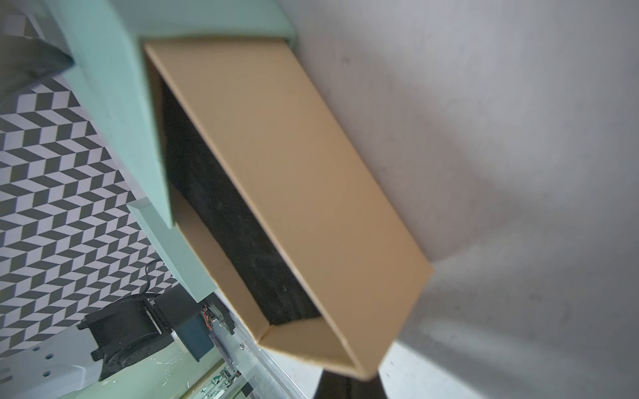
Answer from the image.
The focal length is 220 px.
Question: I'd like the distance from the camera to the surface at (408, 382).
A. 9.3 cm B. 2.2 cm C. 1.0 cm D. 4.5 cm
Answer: A

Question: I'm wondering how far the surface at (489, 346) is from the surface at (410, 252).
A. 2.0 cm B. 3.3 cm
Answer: B

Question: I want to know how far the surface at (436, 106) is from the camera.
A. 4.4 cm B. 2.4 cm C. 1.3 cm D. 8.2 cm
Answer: A

